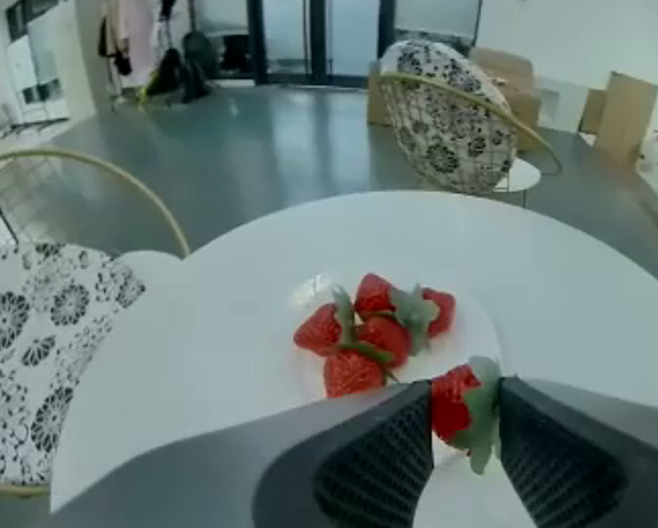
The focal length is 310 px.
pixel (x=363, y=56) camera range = 310 centimeters
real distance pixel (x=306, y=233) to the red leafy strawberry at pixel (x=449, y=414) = 23 centimeters
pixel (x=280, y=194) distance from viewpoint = 200 centimeters
